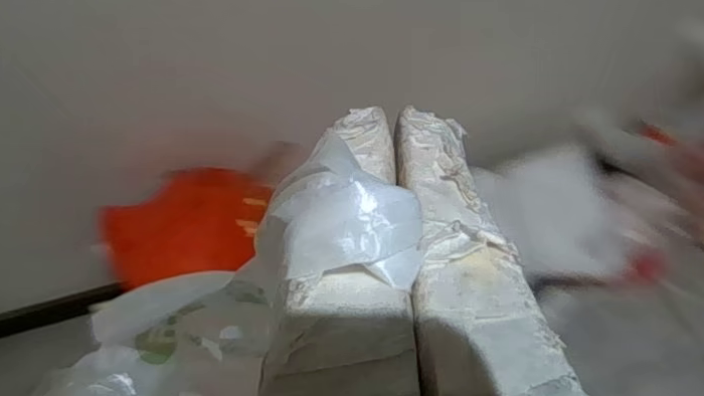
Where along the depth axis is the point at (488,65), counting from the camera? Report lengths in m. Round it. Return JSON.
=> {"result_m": 0.91}
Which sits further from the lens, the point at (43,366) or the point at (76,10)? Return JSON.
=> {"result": "point at (43,366)"}
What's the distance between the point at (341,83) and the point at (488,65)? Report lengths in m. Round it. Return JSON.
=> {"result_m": 0.22}
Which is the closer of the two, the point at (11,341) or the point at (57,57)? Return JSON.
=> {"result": "point at (57,57)"}
